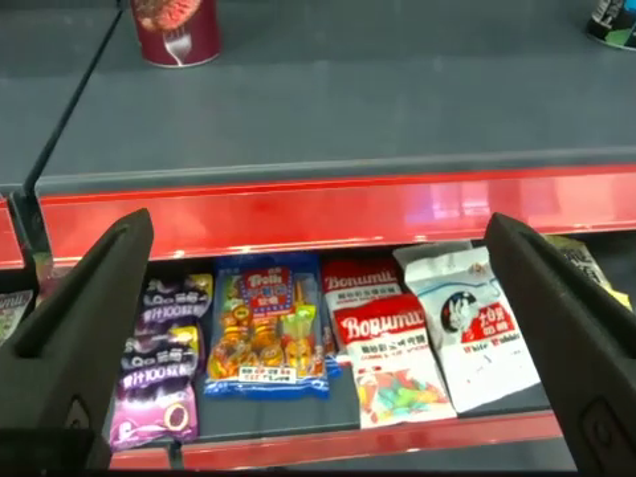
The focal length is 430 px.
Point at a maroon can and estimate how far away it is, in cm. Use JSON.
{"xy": [176, 21], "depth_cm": 31.7}
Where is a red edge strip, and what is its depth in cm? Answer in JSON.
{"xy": [482, 431], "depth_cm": 57.4}
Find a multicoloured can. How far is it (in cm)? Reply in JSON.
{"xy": [632, 24], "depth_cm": 34.8}
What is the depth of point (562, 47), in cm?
35.8
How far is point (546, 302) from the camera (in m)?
0.099
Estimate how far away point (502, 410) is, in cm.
57.2
